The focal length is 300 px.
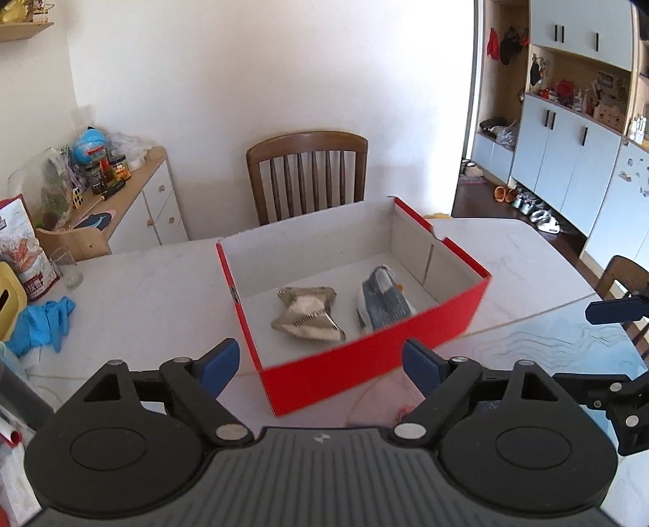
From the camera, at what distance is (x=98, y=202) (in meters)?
0.719

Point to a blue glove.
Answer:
[43,322]

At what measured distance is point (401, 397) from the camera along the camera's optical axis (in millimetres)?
323

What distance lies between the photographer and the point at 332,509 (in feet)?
0.127

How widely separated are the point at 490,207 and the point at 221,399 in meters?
2.533

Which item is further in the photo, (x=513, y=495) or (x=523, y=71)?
(x=523, y=71)

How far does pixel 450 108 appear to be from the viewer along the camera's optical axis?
3.609 feet

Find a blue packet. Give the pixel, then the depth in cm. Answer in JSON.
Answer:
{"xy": [383, 302], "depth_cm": 37.9}

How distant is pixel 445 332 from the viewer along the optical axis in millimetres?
348

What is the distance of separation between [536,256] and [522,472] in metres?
0.626

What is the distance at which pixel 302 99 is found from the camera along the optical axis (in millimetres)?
1002

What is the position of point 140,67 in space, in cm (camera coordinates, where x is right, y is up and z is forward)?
(-65.5, 73.7, 77.3)

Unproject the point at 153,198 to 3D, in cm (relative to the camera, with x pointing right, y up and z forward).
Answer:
(-55.6, 23.6, 88.1)

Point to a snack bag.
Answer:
(24,247)

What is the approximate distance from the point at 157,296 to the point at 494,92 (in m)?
3.309

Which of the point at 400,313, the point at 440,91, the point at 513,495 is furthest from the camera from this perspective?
the point at 440,91

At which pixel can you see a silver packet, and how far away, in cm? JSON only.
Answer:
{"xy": [308, 313], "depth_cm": 36.9}

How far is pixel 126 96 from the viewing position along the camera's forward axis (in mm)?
828

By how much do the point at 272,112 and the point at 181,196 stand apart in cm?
50.8

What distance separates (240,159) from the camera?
110.9 centimetres

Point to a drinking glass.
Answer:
[67,268]

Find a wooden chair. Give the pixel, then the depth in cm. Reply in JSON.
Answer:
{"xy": [308, 142], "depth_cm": 104.9}

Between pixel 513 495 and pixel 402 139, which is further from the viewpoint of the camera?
pixel 402 139
